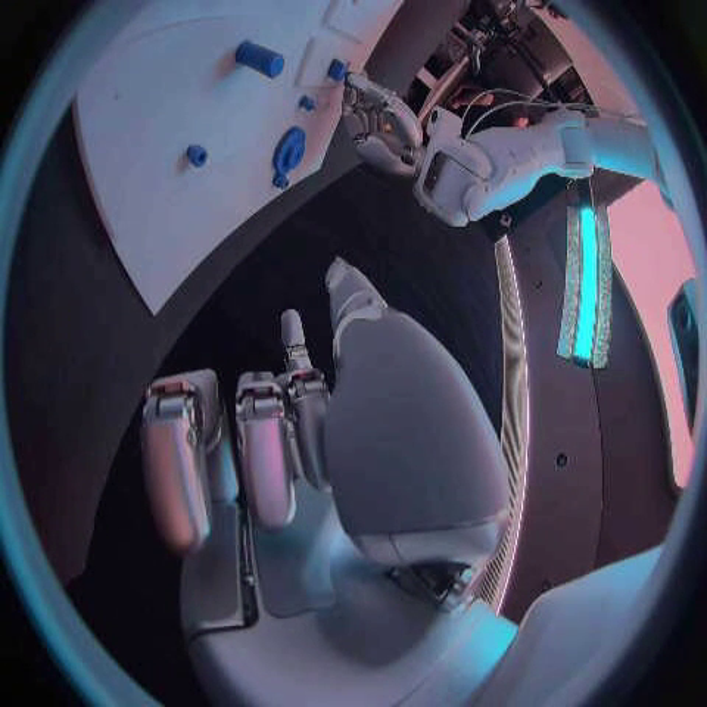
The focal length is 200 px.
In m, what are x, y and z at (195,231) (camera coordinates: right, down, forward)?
(-0.176, -0.110, 0.171)

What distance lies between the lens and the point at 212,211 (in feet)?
0.586

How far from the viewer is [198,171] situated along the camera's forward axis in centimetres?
12.5

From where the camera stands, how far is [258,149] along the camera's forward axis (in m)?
0.177

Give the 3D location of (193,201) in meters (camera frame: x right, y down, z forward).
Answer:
(-0.157, -0.122, 0.141)

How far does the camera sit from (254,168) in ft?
0.640

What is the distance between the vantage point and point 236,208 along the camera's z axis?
0.714 ft

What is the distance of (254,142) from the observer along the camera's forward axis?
16.2 centimetres

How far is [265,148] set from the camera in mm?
186

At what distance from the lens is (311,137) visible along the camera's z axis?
0.253 metres

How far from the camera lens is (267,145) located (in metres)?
0.184

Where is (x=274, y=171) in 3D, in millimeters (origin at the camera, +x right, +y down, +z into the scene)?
(-112, -218, 241)

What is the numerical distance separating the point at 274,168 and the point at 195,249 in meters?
0.146
